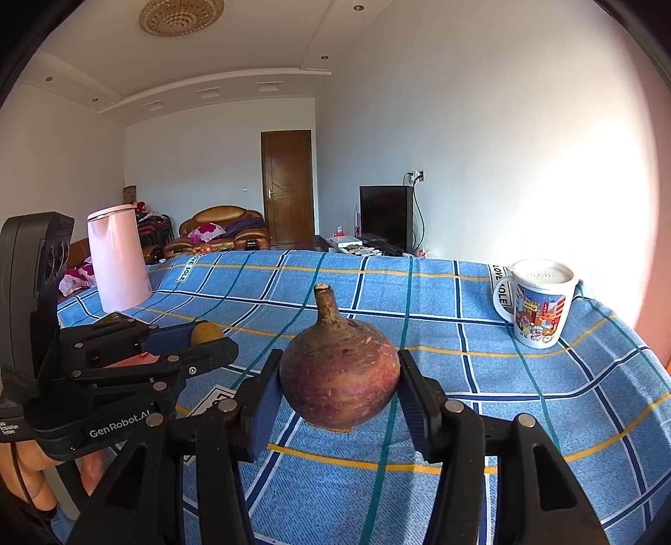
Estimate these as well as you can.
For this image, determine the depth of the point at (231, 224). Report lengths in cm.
343.6 cm from the camera.
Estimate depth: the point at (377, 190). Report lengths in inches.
The point at (377, 190) sits about 72.4 in away.
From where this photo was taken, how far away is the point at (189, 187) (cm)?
About 353.2 cm from the camera.
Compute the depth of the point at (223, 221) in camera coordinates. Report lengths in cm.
Roughly 345.8 cm.
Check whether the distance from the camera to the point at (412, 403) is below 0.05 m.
no
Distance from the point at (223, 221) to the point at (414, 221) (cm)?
My estimate is 288.6 cm.
